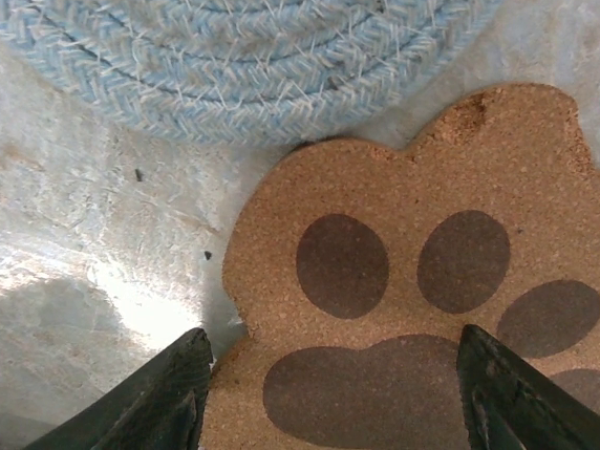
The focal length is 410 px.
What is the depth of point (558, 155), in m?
0.084
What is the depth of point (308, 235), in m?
0.086
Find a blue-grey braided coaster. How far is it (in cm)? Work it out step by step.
Pixel: (269, 30)
Endpoints: (14, 46), (465, 46)
Size in pixels = 465 - 14 = 451 px
True size ≈ 8.0 cm
Depth = focal length · true size / size in pixels = 410 · 8.0 / 451 = 7.3 cm
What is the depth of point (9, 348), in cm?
9.8
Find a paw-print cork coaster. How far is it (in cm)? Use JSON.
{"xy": [427, 293], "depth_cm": 9.1}
